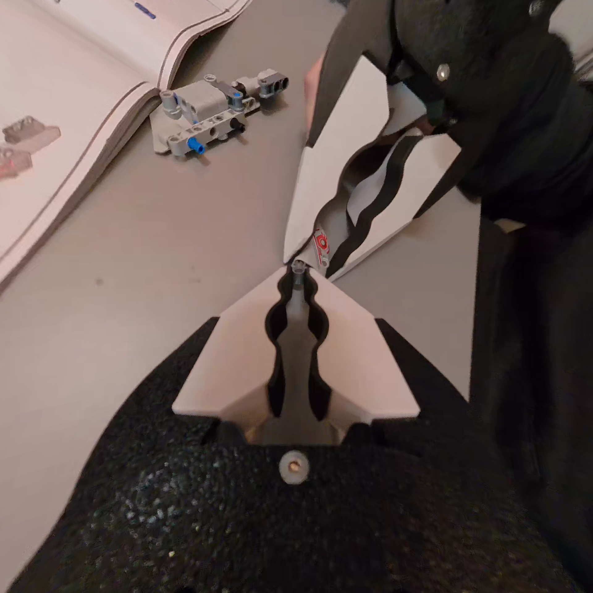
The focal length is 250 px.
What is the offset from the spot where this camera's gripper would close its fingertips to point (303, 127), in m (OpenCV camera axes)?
(0.005, -0.116, 0.039)

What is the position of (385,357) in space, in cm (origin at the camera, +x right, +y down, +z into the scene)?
(2.9, 2.0, 8.0)

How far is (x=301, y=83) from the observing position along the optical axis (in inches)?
7.88

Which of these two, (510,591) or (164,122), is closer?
(510,591)

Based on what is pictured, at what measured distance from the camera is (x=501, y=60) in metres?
0.111

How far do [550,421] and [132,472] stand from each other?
254mm

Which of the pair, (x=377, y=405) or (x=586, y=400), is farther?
(x=586, y=400)

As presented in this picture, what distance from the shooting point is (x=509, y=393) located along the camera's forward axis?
193 mm

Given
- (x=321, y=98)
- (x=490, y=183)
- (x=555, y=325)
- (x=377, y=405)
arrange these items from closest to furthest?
(x=377, y=405) → (x=321, y=98) → (x=555, y=325) → (x=490, y=183)

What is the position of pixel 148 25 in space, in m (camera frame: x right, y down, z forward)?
(-0.084, -0.153, 0.141)

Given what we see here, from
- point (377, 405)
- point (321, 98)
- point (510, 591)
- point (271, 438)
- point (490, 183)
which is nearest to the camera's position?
point (510, 591)

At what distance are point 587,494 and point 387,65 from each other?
0.894ft

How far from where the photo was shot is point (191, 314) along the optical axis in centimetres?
13.5

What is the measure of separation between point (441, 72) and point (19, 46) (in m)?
0.197

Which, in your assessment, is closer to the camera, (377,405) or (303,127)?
(377,405)

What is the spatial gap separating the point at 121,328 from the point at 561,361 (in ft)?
0.948

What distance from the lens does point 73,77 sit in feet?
0.408

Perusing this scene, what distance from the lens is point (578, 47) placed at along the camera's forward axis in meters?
2.492

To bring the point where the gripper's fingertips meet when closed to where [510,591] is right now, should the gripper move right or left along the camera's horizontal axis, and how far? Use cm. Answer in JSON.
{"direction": "right", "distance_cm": 3.2}

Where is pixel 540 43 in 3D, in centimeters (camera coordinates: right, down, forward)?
(10.8, -11.2, 11.1)

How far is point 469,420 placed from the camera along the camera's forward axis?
0.062 meters

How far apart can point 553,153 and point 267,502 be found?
0.336m

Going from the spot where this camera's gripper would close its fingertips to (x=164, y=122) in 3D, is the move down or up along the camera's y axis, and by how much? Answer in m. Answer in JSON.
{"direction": "up", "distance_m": 0.090}

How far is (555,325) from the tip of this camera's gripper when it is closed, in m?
0.208

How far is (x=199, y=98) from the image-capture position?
0.481 ft

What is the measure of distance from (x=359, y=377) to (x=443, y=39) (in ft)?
0.467

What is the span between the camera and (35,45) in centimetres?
12.1
